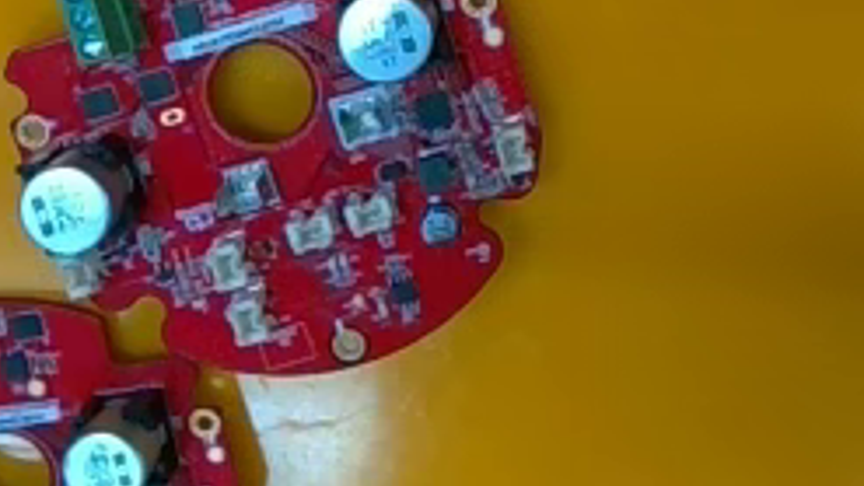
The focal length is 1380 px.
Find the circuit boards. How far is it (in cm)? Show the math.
Pixel: (274, 138)
Endpoints: (19, 118), (533, 180)
Size in the image = √((533 - 19)² + (180 - 118)²) = 518 px
Real size ≈ 9.4 cm
Depth = focal length · real size / size in the image = 1380 · 9.4 / 518 = 25.0 cm
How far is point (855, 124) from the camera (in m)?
0.26
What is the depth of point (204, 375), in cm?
27.3
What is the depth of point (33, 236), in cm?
23.8
